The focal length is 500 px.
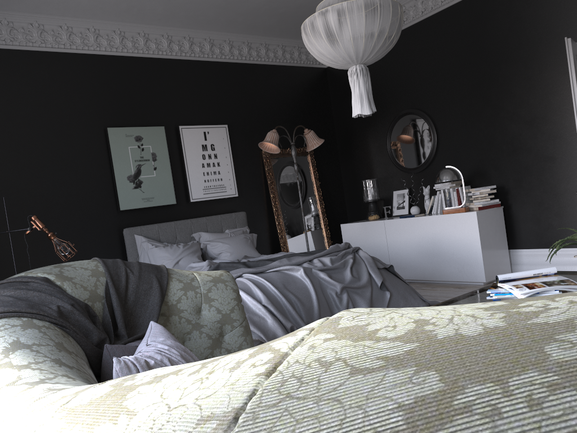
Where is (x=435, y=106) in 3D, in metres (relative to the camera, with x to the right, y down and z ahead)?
(2.01, -1.64, 6.86)

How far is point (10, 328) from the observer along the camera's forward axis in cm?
145

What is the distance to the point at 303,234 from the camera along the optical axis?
25.7 ft

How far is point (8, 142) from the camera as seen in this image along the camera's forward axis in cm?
568

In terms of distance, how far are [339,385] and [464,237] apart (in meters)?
6.08

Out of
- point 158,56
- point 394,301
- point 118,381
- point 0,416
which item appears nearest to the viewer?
point 118,381

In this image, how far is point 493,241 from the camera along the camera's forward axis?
5998 mm

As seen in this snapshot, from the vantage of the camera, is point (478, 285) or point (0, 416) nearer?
point (0, 416)

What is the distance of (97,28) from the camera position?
6.25 m

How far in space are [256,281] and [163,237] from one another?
2.44 m

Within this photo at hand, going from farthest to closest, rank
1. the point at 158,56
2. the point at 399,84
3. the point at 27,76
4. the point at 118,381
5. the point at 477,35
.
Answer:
the point at 399,84
the point at 158,56
the point at 477,35
the point at 27,76
the point at 118,381

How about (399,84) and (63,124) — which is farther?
(399,84)

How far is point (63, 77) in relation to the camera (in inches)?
239

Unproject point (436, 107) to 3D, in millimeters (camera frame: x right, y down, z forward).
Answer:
(2026, -1630, 6843)

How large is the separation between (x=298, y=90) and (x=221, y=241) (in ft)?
10.1

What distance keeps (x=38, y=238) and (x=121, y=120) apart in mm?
1795

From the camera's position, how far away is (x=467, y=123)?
6499 mm

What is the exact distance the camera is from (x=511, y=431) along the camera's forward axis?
23cm

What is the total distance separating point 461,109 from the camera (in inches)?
257

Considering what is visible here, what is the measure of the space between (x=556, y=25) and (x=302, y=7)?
123 inches

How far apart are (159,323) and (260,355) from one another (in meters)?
2.10

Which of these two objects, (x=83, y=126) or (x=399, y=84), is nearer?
(x=83, y=126)

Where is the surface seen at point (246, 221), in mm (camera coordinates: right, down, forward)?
(-609, -67, 7251)
